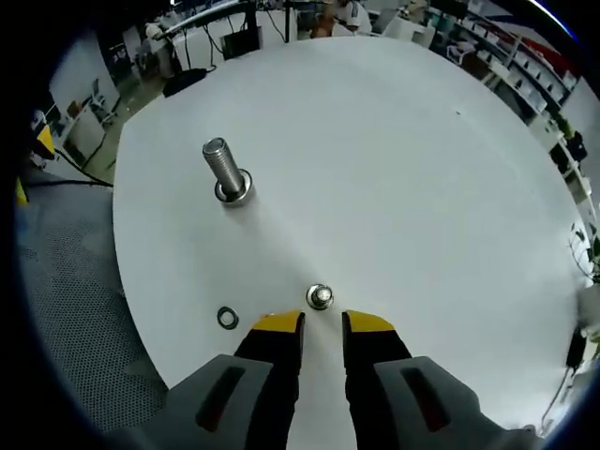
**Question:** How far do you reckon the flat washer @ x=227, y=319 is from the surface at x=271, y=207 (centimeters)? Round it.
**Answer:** 11 centimeters

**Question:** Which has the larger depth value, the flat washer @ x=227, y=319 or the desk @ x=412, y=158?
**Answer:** The desk

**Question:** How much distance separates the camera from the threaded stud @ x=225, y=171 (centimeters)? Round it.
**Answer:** 14 centimeters

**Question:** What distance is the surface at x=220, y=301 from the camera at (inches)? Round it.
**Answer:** 6 inches

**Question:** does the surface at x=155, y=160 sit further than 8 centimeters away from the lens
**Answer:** Yes

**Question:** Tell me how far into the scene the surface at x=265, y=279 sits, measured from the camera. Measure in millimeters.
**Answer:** 153 millimeters

